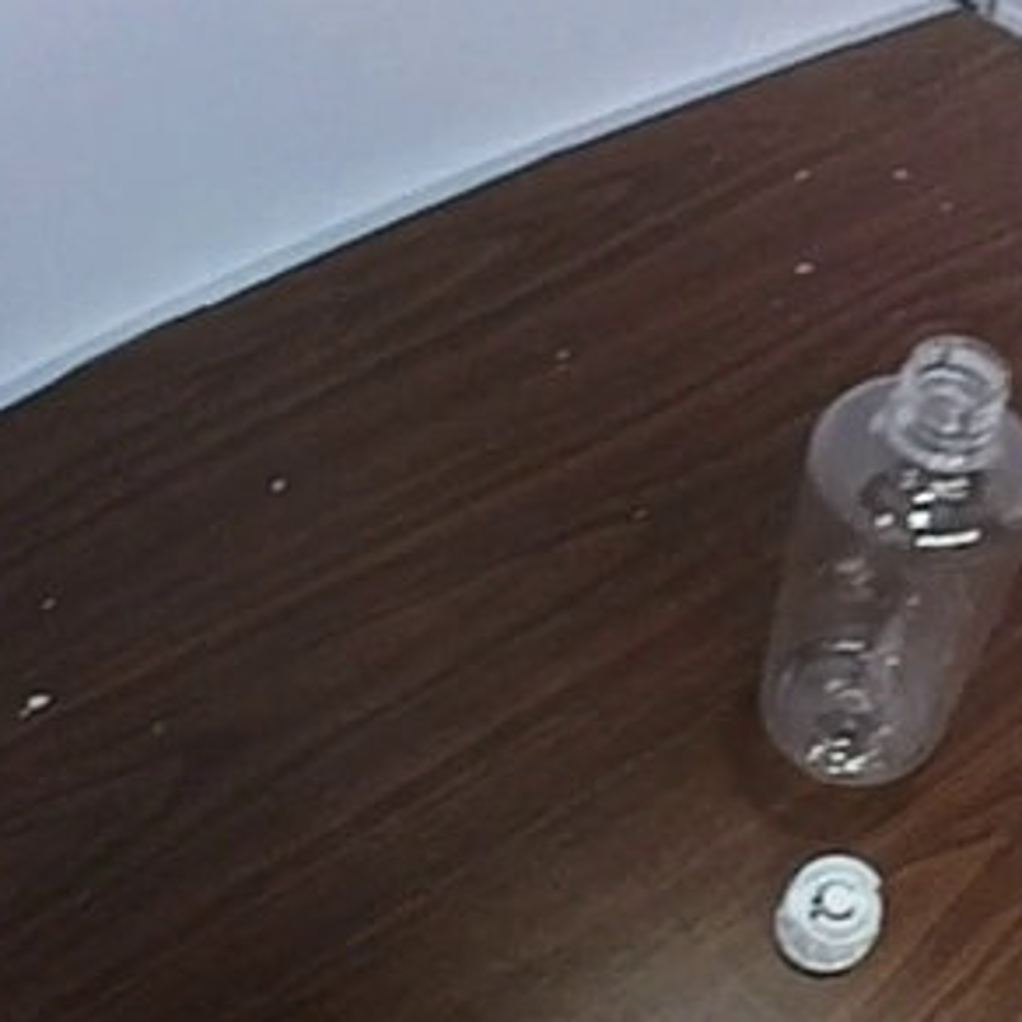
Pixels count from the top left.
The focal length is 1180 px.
the bottle at (922, 477) breadth	6.3 cm
the bottle at (922, 477) depth	29.6 cm
measured depth of the white cap	34.7 cm
